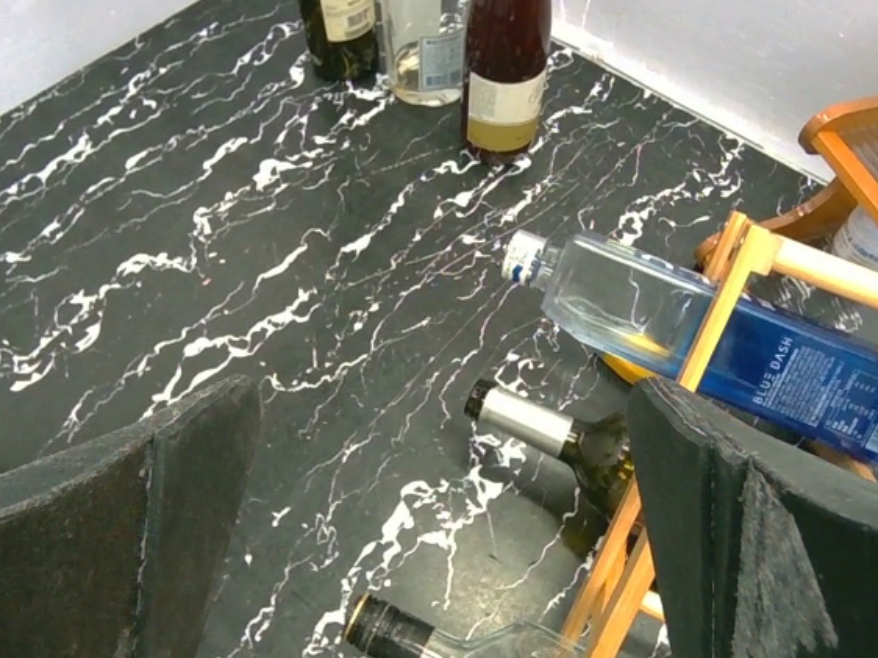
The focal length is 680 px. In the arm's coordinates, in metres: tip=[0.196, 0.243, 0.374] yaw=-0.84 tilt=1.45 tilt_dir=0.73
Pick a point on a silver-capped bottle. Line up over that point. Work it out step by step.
Silver-capped bottle: pixel (528, 422)
Where the gripper would land: (451, 634)
Offset right in the image ≈ 0.048 m
Offset up in the image ≈ 0.112 m
Image right, in the arm's axes = (cos(yaw), sin(yaw)) = (cos(-0.84), sin(-0.84)) = (0.667, -0.745)
Image up, in the arm's axes = (-sin(yaw), cos(yaw)) = (0.745, 0.667)
Move = offset right × image right + offset up × image up = 0.048 × (0.667, -0.745) + 0.112 × (0.745, 0.667) = (0.115, 0.039) m
New position = tip + move = (0.196, 0.243) + (0.115, 0.039) = (0.311, 0.282) m
Distance to move = √(0.115² + 0.039²) = 0.121 m
Lined up already (within 0.02 m)? 0.121 ≥ 0.02, so no
